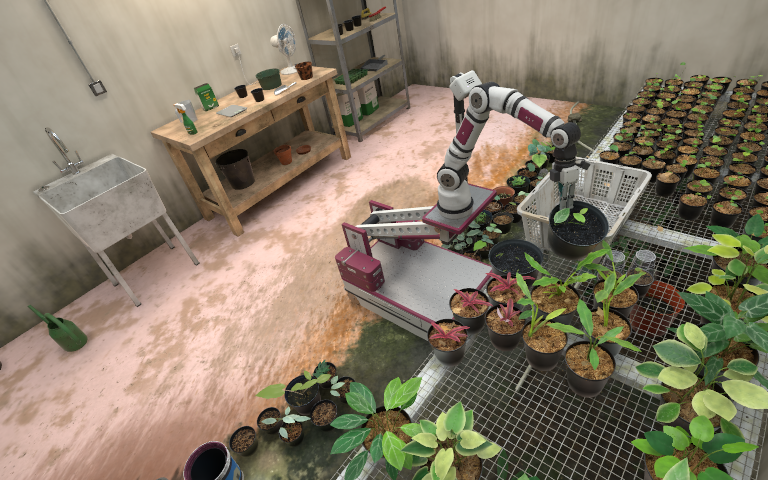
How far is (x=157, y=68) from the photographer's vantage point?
3237mm

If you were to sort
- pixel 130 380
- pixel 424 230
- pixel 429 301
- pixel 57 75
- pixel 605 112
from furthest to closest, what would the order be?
pixel 605 112
pixel 57 75
pixel 130 380
pixel 429 301
pixel 424 230

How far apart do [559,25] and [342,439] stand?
4.353m

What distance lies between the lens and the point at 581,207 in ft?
4.887

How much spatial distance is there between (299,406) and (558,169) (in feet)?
5.304

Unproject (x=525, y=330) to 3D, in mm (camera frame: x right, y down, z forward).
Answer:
(453, 290, 1361)

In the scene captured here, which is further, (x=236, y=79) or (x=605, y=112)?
(x=605, y=112)

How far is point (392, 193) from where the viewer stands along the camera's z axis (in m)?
3.682

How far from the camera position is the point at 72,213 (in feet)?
8.446

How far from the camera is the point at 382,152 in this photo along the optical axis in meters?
4.293

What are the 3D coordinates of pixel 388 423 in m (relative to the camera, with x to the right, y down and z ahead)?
(0.013, 0.520, 1.206)

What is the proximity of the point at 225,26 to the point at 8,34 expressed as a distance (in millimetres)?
1458

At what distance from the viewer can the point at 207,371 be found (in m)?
2.536

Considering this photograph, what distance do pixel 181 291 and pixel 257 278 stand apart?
1.910 feet

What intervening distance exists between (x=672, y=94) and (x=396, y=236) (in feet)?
5.942

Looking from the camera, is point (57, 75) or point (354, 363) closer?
point (354, 363)

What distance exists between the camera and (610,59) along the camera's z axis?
3984mm

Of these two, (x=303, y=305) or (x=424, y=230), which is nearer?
(x=424, y=230)

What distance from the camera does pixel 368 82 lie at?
4.370m

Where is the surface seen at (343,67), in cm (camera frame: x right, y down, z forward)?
(-38.7, -164.8, 406.2)

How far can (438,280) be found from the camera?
2.456 meters

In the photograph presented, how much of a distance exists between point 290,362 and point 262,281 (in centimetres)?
80.0

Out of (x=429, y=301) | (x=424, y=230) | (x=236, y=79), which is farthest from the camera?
(x=236, y=79)
